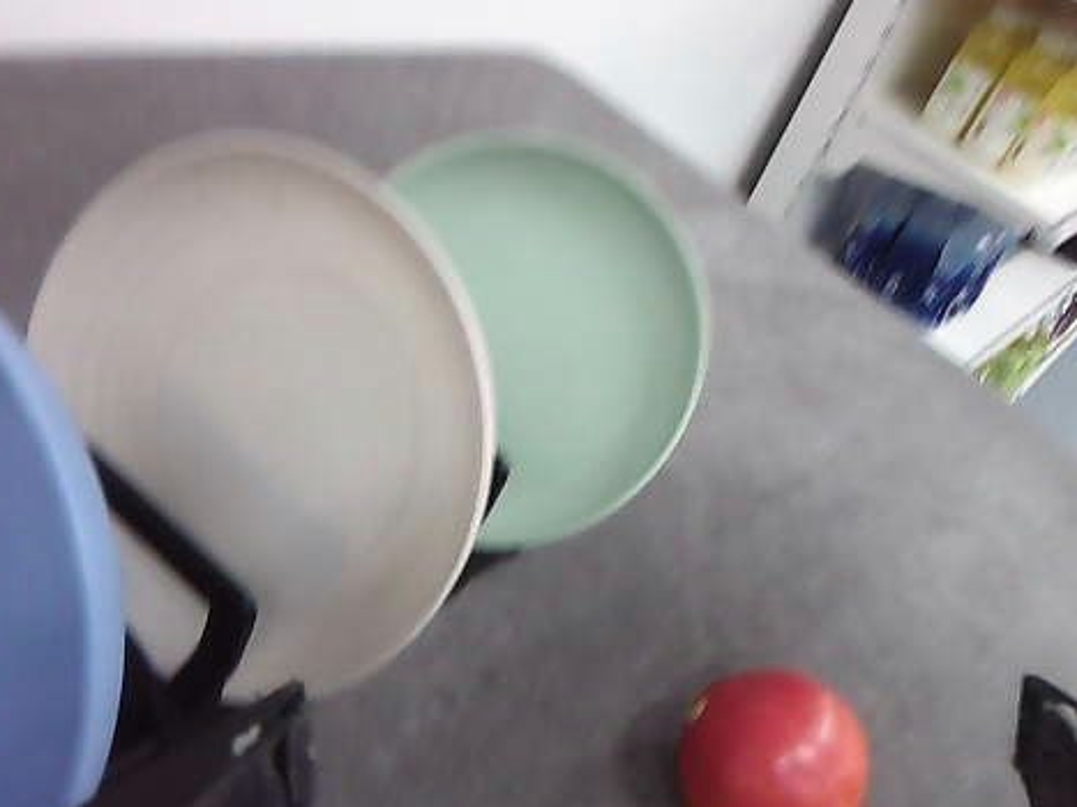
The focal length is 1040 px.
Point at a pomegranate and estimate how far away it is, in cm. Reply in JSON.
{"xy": [771, 750], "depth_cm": 42.8}
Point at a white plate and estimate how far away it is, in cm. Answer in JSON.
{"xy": [254, 328], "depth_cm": 40.3}
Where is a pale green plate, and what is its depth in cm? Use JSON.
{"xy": [573, 259], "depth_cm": 52.4}
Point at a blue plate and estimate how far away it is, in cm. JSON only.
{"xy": [14, 616], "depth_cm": 25.5}
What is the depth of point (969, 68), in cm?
159.5
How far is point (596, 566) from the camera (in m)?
0.562
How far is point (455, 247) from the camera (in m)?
0.533
